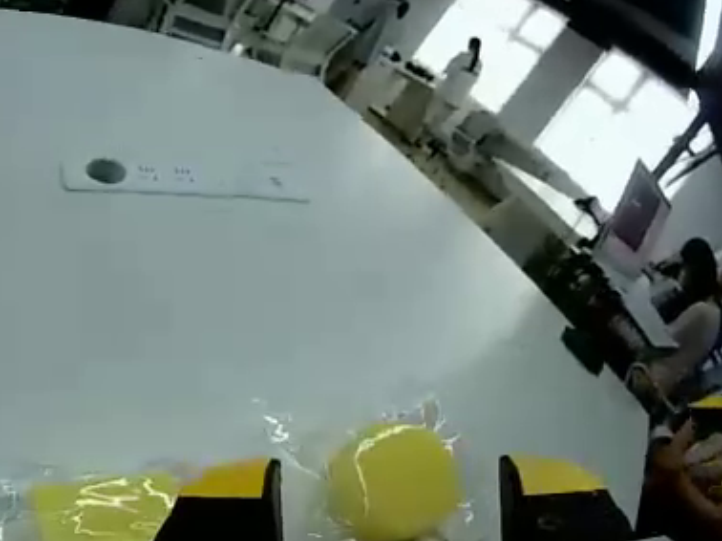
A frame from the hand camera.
What's the depth to the spot at (161, 18)? [millimeters]
1962
Determine the distance from the spot at (176, 226) to the spot at (373, 389). [millimeters]
213
Ranking the spot at (533, 366) and the spot at (562, 167) by distance from the camera, which comes out farther?
spot at (562, 167)
What's the z-distance of the spot at (358, 475) from the camera? [millimeters]
196
Report the depth value at the spot at (176, 226). [millimeters]
321
Let me check the distance from the spot at (161, 18) to the spot at (562, 167). [millimeters]
4333
